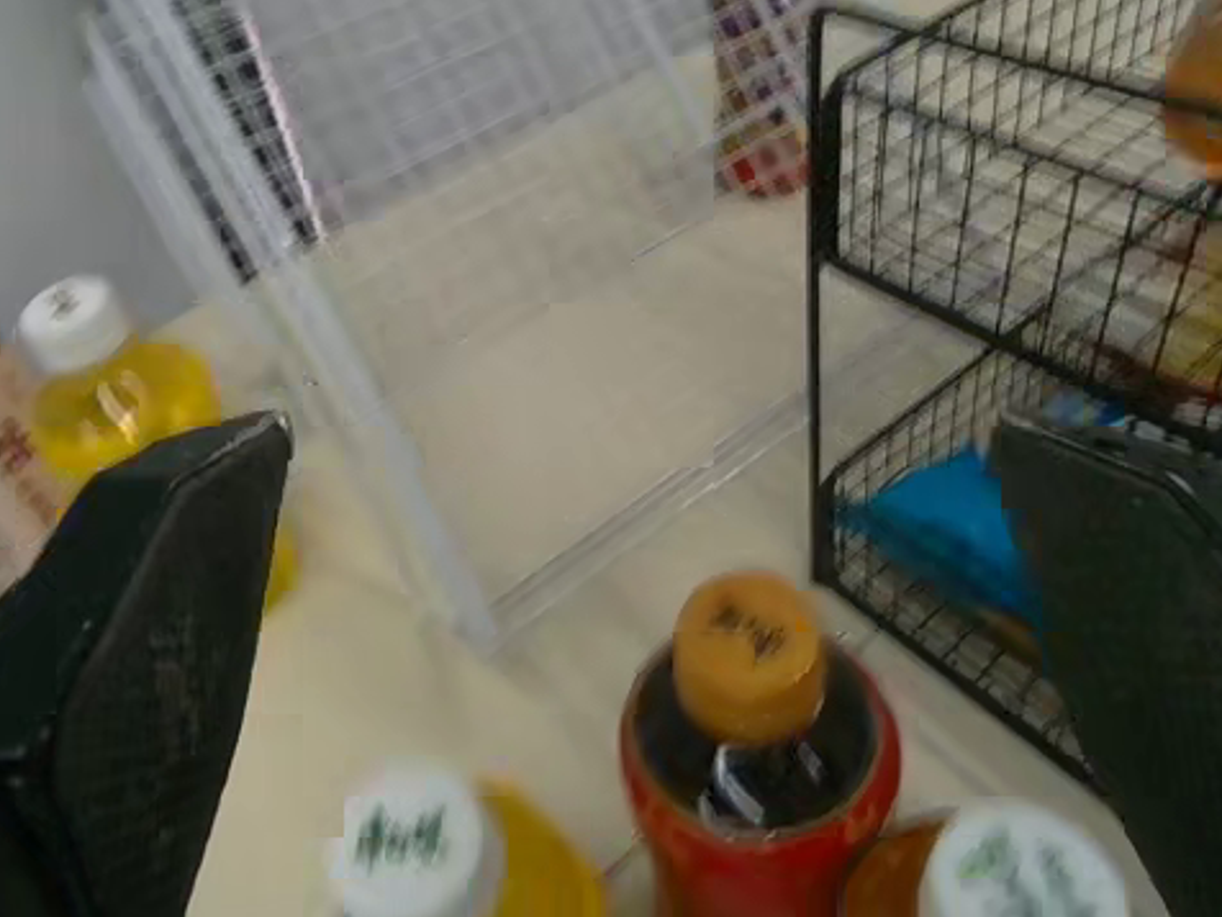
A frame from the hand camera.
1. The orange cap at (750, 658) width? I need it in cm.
About 2.9 centimetres
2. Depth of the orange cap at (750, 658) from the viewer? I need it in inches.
About 7.7 inches
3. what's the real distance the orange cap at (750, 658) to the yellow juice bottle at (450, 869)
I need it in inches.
About 2.7 inches
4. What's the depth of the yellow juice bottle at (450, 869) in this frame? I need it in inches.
About 6.8 inches
